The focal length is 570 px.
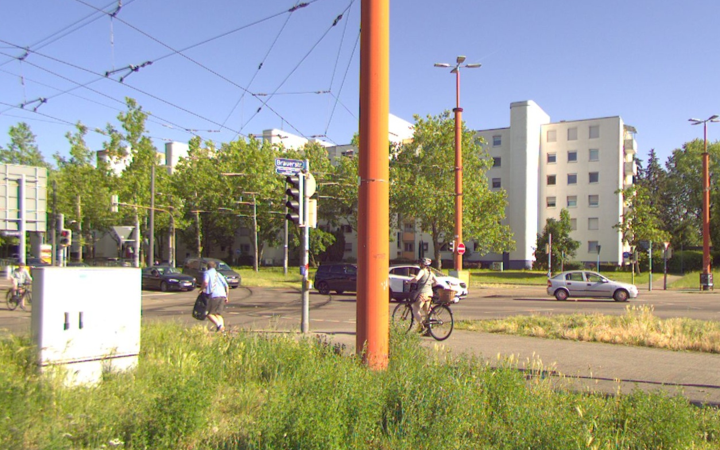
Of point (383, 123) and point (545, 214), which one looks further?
point (545, 214)

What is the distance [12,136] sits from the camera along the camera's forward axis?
58.5 meters

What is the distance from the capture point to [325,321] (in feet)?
48.2

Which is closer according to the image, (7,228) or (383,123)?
(383,123)

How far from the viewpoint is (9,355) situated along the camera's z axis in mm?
6719

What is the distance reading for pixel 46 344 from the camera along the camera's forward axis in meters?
6.72

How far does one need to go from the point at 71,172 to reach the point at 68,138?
9.43 feet

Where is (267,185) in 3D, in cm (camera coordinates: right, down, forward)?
(-897, -367, 5687)

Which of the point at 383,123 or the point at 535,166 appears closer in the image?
the point at 383,123

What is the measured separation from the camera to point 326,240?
7715 cm

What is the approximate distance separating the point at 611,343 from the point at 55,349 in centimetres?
894

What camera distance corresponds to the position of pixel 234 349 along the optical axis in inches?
308

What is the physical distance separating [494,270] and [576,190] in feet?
56.5

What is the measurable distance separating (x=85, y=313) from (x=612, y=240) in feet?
227

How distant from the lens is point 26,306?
6.88 metres

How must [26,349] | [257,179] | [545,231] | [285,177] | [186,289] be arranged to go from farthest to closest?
[545,231], [257,179], [186,289], [285,177], [26,349]

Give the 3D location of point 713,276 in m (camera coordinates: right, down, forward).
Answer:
(32.64, 4.55, 49.67)

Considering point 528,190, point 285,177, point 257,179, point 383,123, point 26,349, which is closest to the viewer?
point 26,349

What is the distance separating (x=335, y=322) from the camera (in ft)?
46.8

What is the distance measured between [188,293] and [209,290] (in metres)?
16.5

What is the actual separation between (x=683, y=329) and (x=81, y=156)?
5316cm

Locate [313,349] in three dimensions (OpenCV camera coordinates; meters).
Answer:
(-0.68, 1.80, 8.46)

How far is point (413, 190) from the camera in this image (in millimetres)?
51296
